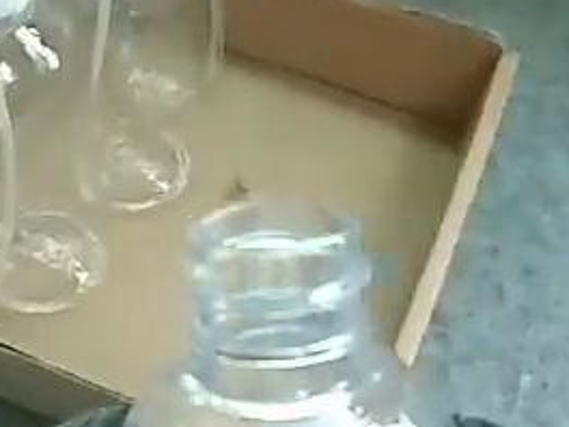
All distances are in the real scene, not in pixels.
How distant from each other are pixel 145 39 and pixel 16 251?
74 mm

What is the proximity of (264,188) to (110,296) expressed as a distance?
6.1cm

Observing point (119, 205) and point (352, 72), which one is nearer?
point (119, 205)

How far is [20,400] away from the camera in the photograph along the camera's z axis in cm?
25.4

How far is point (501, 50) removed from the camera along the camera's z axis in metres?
0.30

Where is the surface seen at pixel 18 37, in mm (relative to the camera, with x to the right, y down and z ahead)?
(-57, -37, 211)

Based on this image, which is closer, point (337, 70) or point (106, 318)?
point (106, 318)

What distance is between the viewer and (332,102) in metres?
0.33

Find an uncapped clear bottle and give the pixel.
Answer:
(276,302)

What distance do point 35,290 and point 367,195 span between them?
107 millimetres

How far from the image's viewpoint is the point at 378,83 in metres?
0.33

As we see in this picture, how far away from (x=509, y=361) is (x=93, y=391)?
122 millimetres

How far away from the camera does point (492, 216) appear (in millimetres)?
313

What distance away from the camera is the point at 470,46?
0.998 feet

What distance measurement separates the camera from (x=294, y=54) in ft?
1.09

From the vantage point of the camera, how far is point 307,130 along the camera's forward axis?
326mm

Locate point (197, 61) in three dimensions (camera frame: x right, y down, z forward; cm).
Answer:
(-2.8, -5.0, 32.1)

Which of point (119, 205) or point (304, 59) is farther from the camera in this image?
point (304, 59)
